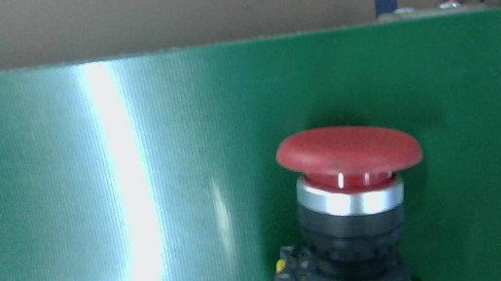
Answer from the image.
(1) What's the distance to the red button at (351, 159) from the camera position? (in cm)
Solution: approx. 12cm
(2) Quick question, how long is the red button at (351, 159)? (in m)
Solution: approx. 0.04m
